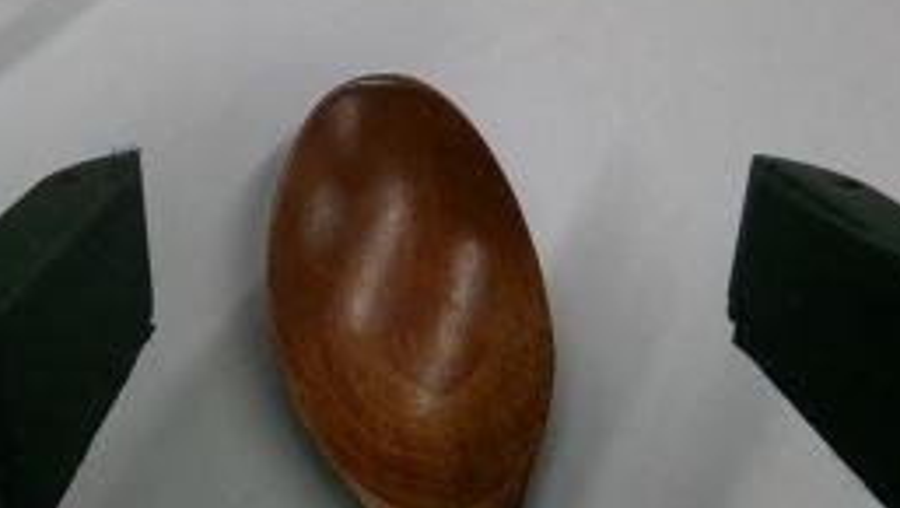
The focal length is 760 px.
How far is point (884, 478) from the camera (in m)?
0.068
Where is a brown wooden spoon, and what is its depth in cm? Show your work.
Position in the image: (414, 306)
Edge pixels: (271, 320), (551, 320)
Apparent size = 551 - 271 = 280 px
Actual size ≈ 4.2 cm
Depth = focal length · actual size / apparent size = 760 · 4.2 / 280 = 11.4 cm
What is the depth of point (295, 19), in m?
0.154
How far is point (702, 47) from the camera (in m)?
0.159
